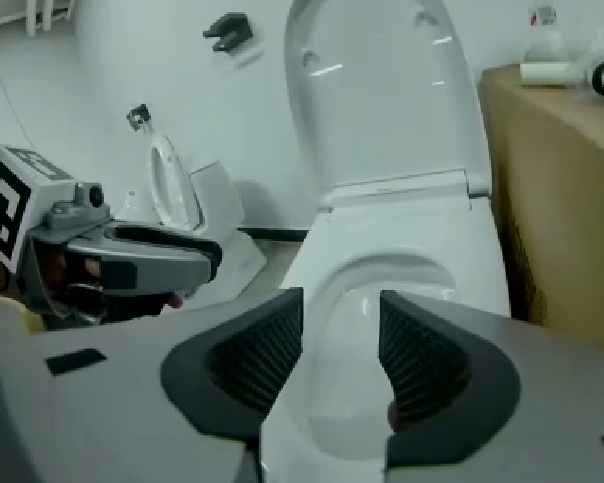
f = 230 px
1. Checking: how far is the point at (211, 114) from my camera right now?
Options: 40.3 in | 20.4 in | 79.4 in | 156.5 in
40.3 in
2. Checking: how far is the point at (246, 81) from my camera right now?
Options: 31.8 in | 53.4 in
31.8 in
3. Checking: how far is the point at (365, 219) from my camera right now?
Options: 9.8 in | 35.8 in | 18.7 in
18.7 in
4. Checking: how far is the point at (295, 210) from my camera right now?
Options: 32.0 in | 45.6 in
45.6 in
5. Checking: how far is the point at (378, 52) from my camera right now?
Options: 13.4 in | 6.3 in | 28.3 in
13.4 in
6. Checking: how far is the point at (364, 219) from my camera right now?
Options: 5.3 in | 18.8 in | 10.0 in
18.8 in
